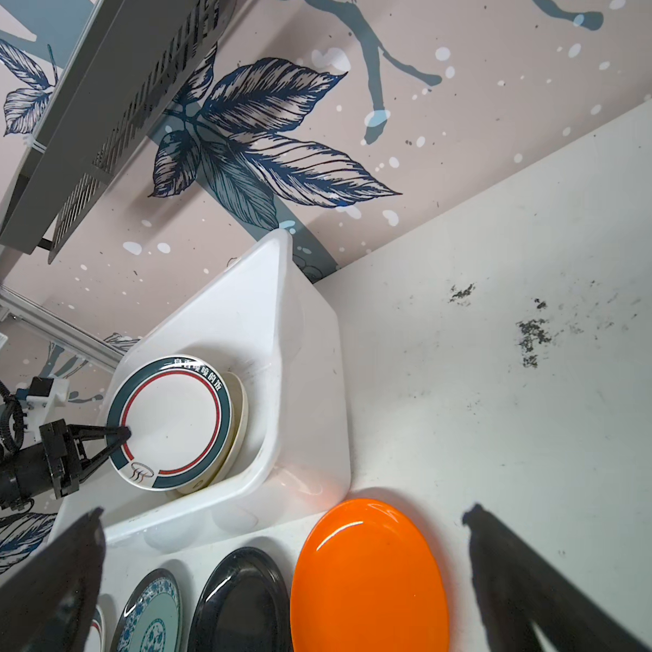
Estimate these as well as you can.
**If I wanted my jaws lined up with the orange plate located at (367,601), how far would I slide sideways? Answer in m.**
0.071 m right.

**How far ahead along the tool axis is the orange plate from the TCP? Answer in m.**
0.118 m.

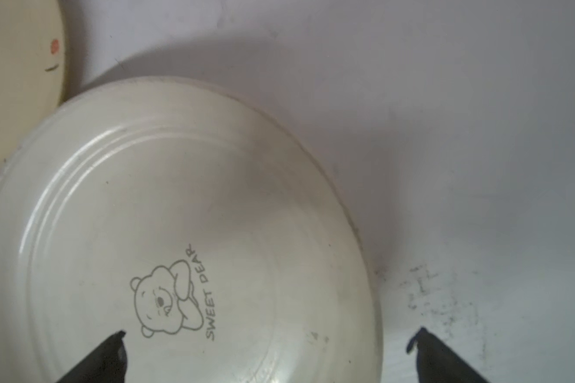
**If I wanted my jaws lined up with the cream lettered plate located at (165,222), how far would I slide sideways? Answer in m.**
0.055 m left.

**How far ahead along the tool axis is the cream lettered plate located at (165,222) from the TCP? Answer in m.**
0.069 m.

